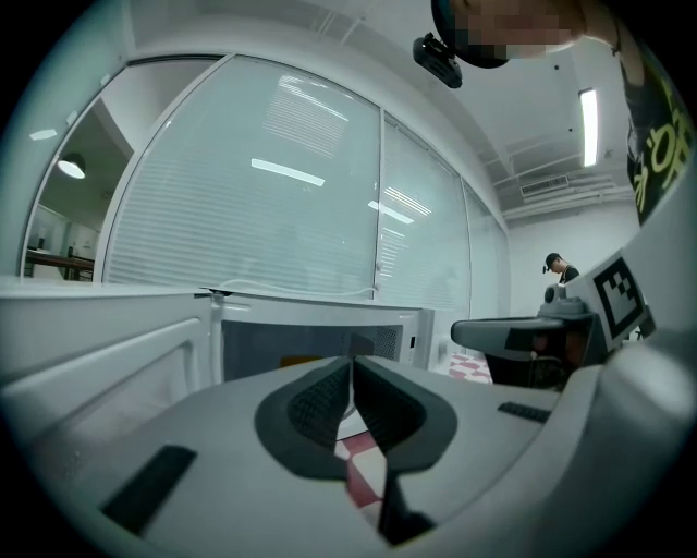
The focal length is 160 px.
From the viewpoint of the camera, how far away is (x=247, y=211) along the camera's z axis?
490mm

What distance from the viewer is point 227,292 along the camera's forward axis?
0.516 feet

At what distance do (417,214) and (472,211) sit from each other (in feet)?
3.493

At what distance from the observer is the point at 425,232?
0.958 m

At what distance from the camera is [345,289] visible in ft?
2.183

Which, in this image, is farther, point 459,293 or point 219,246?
point 459,293

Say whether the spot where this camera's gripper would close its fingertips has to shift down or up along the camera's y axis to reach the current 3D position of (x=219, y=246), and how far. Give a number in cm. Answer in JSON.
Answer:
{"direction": "up", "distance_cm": 15.7}

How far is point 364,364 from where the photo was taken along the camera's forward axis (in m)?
0.090

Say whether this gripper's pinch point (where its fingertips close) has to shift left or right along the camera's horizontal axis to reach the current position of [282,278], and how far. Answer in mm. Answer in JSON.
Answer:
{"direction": "left", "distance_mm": 241}

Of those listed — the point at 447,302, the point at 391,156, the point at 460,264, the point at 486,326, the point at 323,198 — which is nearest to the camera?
the point at 486,326

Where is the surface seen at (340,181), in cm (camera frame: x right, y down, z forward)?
(-4.2, -43.7, 67.3)

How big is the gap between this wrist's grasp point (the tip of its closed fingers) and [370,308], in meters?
0.143

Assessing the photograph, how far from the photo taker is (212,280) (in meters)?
0.434

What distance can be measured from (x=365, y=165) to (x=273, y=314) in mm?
866

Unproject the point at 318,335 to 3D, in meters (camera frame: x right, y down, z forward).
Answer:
(-0.097, 0.177, 0.493)

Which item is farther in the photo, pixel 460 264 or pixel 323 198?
pixel 460 264

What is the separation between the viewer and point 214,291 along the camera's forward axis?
0.147 m

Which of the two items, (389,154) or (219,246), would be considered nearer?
(219,246)

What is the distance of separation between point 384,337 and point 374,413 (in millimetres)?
255

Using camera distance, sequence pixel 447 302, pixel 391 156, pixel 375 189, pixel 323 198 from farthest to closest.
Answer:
pixel 447 302 → pixel 391 156 → pixel 375 189 → pixel 323 198

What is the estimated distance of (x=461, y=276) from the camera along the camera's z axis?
3.864 ft

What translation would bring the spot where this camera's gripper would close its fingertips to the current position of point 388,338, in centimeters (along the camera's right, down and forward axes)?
(7.0, 6.7, 20.6)

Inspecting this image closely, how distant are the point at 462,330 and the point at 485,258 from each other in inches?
79.89

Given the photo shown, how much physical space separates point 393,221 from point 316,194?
420 millimetres

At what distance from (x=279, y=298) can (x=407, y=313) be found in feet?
0.731

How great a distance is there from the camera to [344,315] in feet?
0.751

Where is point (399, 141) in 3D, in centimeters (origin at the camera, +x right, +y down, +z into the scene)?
(34.5, -96.1, 92.3)
